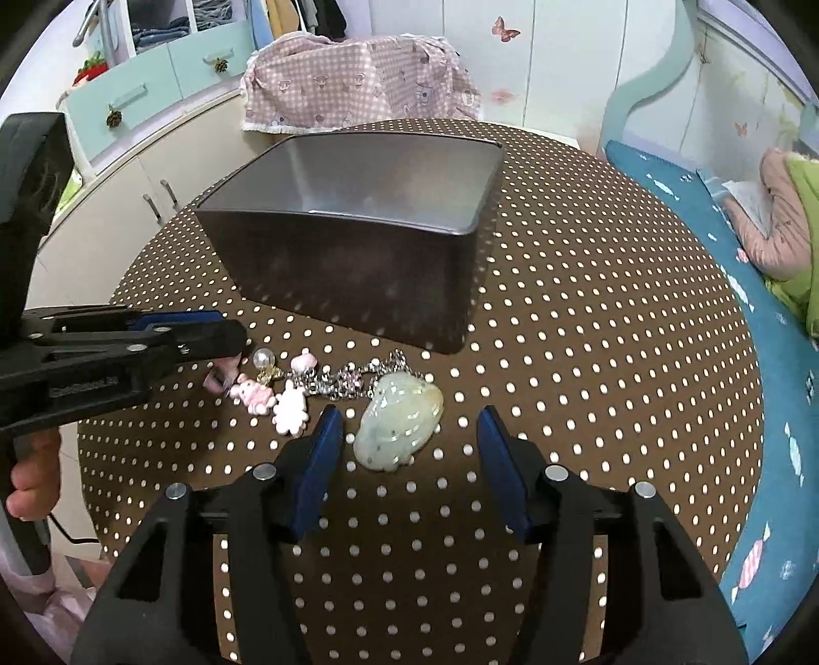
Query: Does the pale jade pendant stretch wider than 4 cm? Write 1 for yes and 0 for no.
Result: 0
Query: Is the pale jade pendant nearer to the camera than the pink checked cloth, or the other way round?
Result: pale jade pendant
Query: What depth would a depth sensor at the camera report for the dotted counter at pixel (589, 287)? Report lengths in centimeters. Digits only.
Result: 16.9
